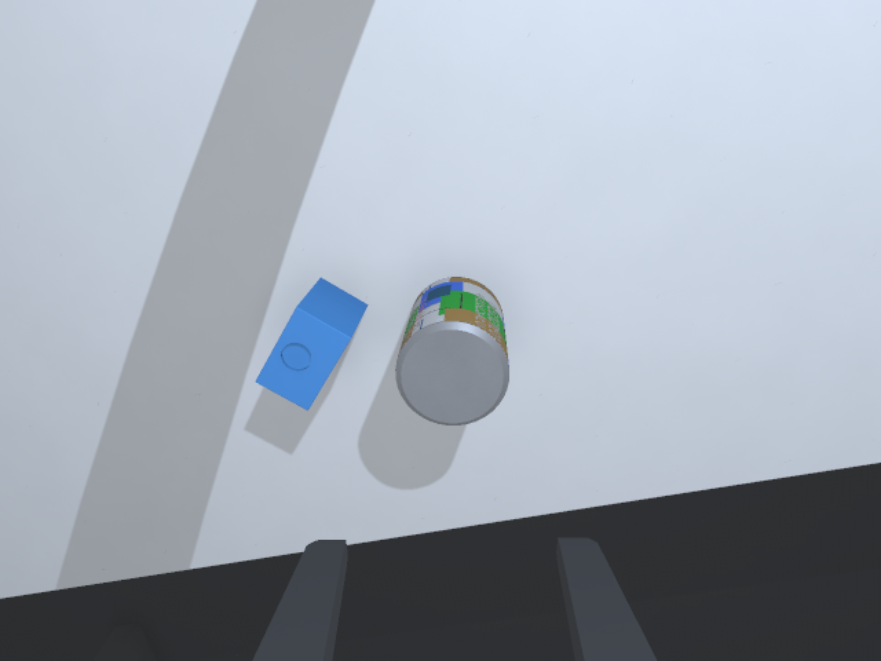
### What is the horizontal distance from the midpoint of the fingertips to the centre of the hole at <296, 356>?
0.16 meters

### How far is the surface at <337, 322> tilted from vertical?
1 degree

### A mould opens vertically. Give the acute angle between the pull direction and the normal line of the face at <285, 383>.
0 degrees

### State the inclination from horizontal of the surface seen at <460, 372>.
0 degrees

